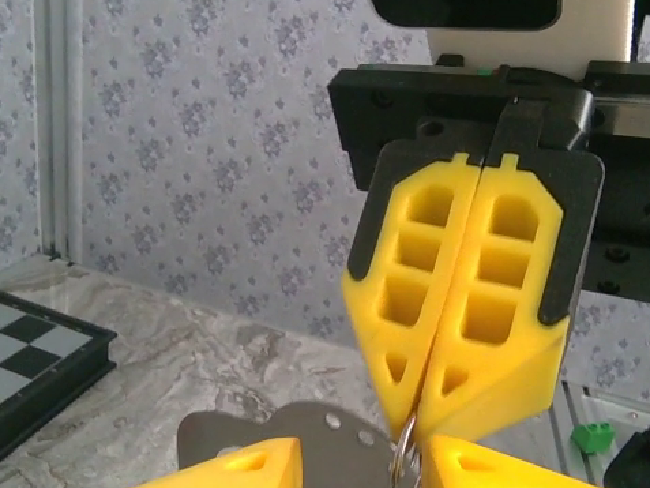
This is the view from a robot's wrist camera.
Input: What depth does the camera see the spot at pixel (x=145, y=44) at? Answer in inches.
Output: 28.2 inches.
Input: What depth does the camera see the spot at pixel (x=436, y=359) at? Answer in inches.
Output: 4.3 inches.
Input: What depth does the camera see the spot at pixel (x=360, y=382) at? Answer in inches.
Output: 25.2 inches.
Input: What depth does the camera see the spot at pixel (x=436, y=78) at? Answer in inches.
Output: 5.6 inches.
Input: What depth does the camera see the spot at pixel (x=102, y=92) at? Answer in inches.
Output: 29.7 inches.
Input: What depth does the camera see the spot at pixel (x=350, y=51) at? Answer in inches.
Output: 25.9 inches.
